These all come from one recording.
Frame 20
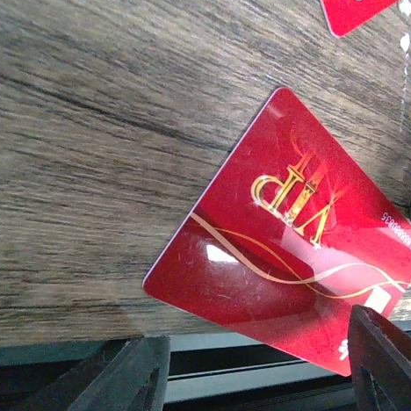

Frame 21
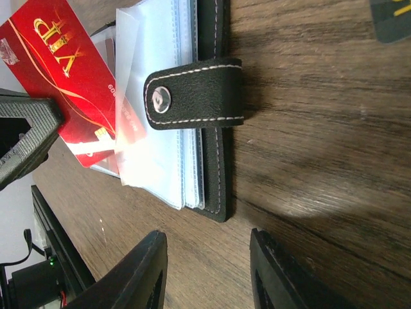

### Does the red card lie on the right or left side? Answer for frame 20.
right

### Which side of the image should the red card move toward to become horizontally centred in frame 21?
right

